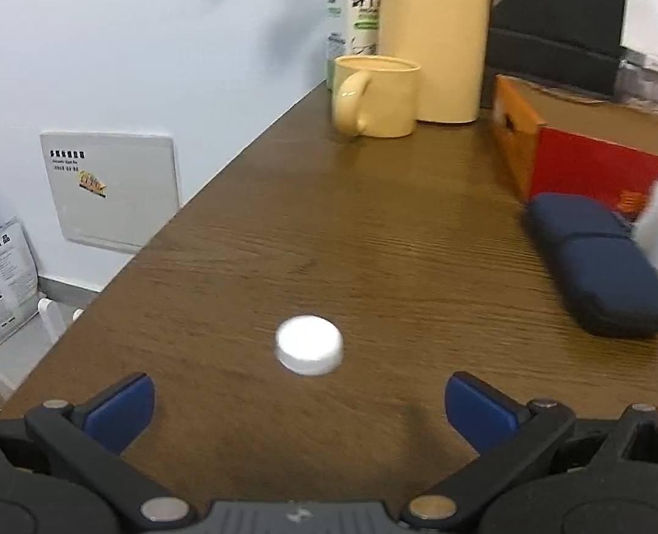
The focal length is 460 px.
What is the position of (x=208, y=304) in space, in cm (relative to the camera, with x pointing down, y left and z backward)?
(2.0, 6.4, -23.7)

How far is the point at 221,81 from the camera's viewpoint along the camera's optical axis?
837 mm

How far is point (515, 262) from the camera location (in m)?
0.285

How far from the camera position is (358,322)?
232mm

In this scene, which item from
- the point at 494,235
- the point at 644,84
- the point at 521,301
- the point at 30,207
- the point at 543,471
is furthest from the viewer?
the point at 30,207

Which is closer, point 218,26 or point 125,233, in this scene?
point 218,26

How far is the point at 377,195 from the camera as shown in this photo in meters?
0.357

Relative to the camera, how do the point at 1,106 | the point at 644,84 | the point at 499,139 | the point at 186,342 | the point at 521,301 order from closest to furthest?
the point at 186,342
the point at 521,301
the point at 499,139
the point at 644,84
the point at 1,106

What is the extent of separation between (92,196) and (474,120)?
94.8 centimetres

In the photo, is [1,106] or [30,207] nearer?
[1,106]

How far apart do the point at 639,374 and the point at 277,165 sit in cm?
32.7

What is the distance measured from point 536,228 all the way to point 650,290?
3.81 inches

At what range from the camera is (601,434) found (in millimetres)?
84

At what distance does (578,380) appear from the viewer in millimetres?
199

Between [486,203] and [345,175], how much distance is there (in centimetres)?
12.1

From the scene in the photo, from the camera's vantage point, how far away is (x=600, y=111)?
47.9cm

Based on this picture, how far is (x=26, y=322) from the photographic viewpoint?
4.126ft

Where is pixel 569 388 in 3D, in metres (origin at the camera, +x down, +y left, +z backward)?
(0.059, -0.117, -0.195)

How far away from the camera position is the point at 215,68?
82.5cm

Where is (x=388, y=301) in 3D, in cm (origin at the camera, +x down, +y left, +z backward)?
(1.9, -3.2, -24.6)

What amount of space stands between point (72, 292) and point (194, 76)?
837 millimetres

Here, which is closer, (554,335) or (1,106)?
(554,335)

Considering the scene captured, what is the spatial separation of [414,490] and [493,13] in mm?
653
